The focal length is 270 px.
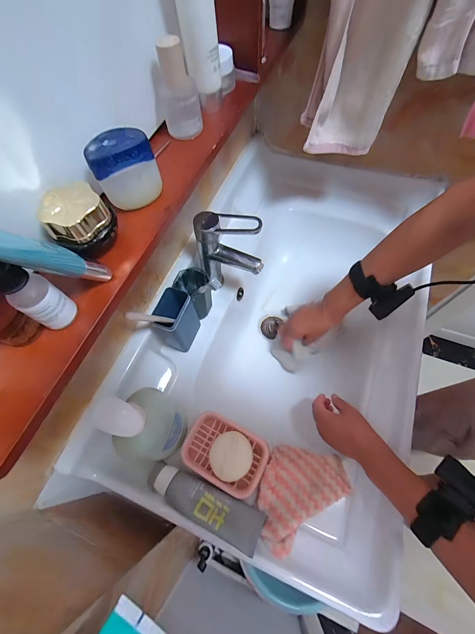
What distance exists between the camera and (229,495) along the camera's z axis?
0.39 metres

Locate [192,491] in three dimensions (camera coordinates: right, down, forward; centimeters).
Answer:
(-6.3, 24.7, 38.5)

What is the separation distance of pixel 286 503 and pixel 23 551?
1.005 feet

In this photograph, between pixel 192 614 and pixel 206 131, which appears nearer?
pixel 206 131

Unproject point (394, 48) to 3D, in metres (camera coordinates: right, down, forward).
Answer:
(0.217, -0.372, 0.377)

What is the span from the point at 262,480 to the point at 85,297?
34.6 centimetres

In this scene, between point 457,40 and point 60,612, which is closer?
point 60,612

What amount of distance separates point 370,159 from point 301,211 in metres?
0.27

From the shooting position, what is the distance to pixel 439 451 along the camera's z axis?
2.194ft

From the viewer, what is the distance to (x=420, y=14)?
341 millimetres

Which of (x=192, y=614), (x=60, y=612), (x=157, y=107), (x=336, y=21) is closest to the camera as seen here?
(x=60, y=612)

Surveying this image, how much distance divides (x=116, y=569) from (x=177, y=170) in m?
0.47

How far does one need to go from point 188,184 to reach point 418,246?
0.32m

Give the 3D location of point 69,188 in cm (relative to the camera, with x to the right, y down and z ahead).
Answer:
(-14.5, -11.1, 23.6)

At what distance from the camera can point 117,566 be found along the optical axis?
0.33 meters

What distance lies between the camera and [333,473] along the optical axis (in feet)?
1.36

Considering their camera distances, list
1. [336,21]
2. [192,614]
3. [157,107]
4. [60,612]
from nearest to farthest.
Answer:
1. [60,612]
2. [157,107]
3. [336,21]
4. [192,614]

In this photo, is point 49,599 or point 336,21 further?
point 336,21

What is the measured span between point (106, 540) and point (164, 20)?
62.3 cm

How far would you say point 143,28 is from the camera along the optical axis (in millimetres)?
281

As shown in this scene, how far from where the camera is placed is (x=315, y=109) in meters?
0.48

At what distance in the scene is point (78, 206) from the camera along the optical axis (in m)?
0.23

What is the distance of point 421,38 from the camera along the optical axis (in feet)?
1.20
